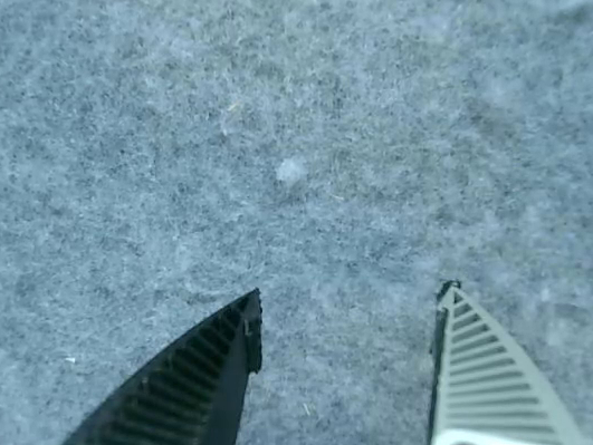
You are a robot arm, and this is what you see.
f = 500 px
Does the camera see the spot at x=183, y=350 from a shorter distance than the spot at x=344, y=426? -> Yes
The spot at x=512, y=416 or the spot at x=92, y=397, which one's closer? -> spot at x=512, y=416
How far would I have to move to get from the spot at x=512, y=416 to the spot at x=344, y=426 in a straight line? Measure in metres. Just the number. -> 0.069
If you measured straight from the spot at x=529, y=294 to the spot at x=305, y=334 with a ruler, what would you get? Measure in metres. Just the number. -> 0.060
